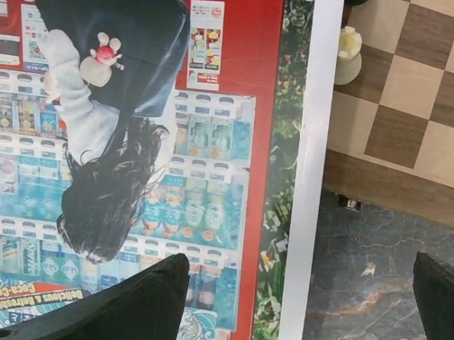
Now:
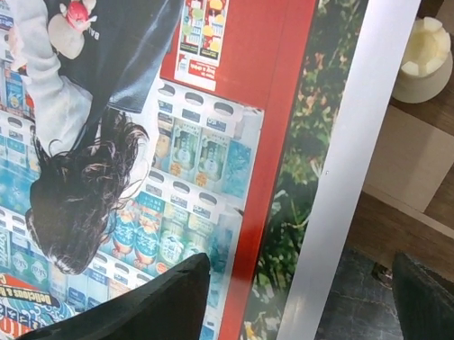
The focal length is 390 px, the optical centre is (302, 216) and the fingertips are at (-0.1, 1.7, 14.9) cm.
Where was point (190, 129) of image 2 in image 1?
[202, 120]
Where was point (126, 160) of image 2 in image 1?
[151, 153]
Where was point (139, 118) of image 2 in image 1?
[160, 120]
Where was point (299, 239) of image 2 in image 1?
[292, 176]
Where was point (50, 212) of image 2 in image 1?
[82, 212]
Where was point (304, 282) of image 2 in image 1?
[301, 205]
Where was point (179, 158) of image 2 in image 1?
[195, 142]
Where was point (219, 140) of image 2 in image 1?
[225, 123]
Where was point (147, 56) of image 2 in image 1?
[164, 75]
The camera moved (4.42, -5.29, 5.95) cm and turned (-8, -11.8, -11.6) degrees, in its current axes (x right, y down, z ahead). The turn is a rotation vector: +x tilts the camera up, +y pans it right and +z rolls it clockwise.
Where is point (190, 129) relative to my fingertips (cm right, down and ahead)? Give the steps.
In image 1: (202, 120)
Lens distortion: small
With the camera's turn undone = (202, 120) rotated by (8, 11.8, 11.6) degrees = (308, 53)
Shift in x = 308 - 190 = 118 px
Pixels from centre = 308 - 302 = 6 px
Depth = (focal length * move right - pixels from centre * move ahead) / shift = (390 * 4.42 - 6 * 5.95) / 118 = (1723.8 - 35.7) / 118 = 1688.1 / 118 = 14.3 cm
Right of the camera = (x - centre x) * depth / focal length = (190 - 302) * 14.3 / 390 = -4.1 cm
Down from the camera = (y - centre y) * depth / focal length = (129 - 216) * 14.3 / 390 = -3.2 cm
From the fingertips = (right, down, depth) - fingertips = (-4.1, -3.2, 14.3) - (-0.1, 1.7, 14.9) = (-4.0, -4.9, -0.6) cm
Would closing now pinch that exact spot? no
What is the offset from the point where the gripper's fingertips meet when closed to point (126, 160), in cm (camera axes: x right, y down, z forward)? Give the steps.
In image 1: (151, 153)
Lens distortion: small
With the camera's turn undone = (151, 153) rotated by (8, 11.8, 11.6) degrees = (254, 80)
Shift in x = 254 - 126 = 128 px
Pixels from centre = 254 - 302 = -48 px
Depth = (focal length * move right - pixels from centre * move ahead) / shift = (390 * 4.42 - (-48) * 5.95) / 128 = (1723.8 - (-285.6)) / 128 = 2009.4 / 128 = 15.7 cm
Right of the camera = (x - centre x) * depth / focal length = (126 - 302) * 15.7 / 390 = -7.1 cm
Down from the camera = (y - centre y) * depth / focal length = (160 - 216) * 15.7 / 390 = -2.3 cm
From the fingertips = (right, down, depth) - fingertips = (-7.1, -2.3, 15.7) - (-0.1, 1.7, 14.9) = (-7.0, -4.0, 0.8) cm
Would closing now pinch that exact spot? no
